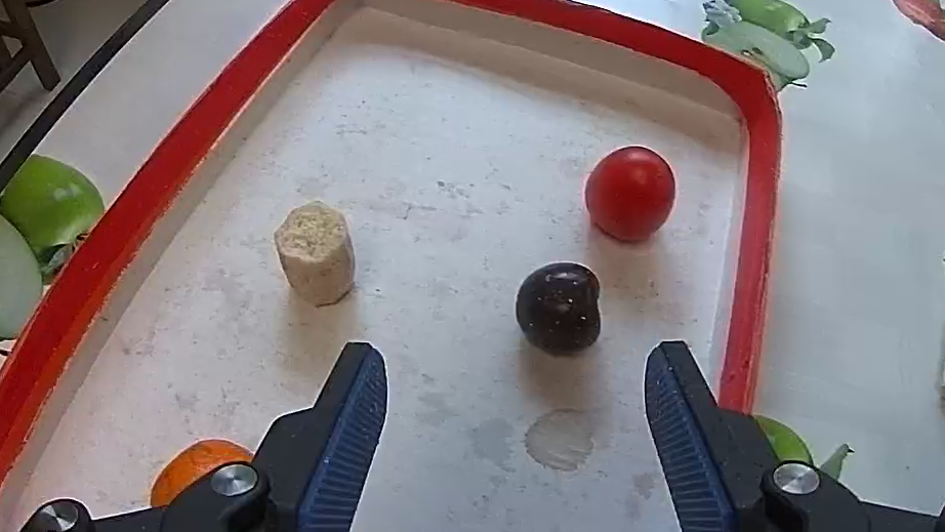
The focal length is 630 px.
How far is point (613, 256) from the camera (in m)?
0.222
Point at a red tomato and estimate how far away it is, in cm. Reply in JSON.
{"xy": [633, 185], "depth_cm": 20.7}
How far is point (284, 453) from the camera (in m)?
0.082
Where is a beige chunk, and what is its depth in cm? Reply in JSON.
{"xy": [315, 240], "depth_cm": 18.4}
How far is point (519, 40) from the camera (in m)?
0.284
